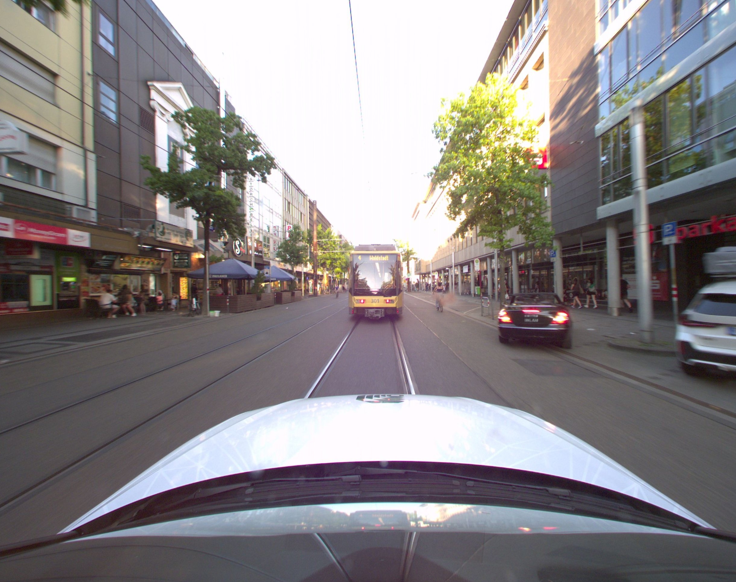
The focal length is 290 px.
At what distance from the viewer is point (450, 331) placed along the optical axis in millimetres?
9646

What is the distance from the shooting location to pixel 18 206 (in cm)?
925

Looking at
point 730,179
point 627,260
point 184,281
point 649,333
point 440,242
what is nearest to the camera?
point 649,333

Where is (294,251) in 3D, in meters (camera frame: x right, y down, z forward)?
(-7.61, -4.13, 30.62)

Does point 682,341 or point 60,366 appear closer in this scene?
point 682,341

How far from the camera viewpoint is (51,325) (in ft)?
37.4

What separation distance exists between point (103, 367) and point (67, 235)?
7.84 m

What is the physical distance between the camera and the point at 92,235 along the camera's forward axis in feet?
37.6

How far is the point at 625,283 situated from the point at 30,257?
23.2 metres

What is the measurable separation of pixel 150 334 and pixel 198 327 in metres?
1.66

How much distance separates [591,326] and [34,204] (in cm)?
2138

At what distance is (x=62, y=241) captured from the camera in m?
10.3

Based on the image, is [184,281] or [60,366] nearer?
[60,366]

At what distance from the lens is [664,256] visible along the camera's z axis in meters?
12.6

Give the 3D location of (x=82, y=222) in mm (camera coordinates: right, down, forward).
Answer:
(-12157, -2898, 12733)

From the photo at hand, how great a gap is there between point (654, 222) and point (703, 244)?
1916 millimetres

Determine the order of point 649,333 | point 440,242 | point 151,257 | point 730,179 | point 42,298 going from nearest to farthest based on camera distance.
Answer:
1. point 649,333
2. point 730,179
3. point 42,298
4. point 151,257
5. point 440,242

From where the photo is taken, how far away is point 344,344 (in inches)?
306

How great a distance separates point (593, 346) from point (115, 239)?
681 inches

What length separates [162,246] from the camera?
49.8 feet

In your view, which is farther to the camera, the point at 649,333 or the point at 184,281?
the point at 184,281

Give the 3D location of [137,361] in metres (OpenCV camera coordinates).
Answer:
(-4.83, 1.45, 6.31)

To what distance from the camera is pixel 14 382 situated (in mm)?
5136
